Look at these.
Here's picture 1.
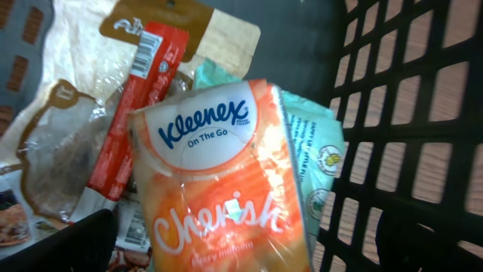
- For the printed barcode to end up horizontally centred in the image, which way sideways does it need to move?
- right
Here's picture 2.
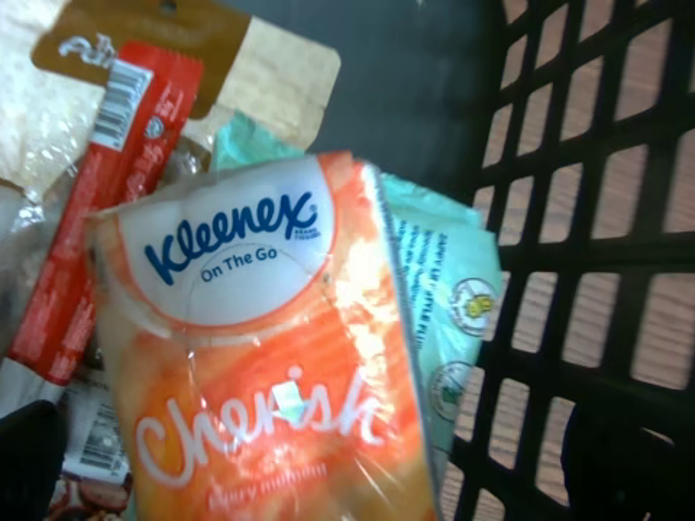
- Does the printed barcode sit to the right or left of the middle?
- left
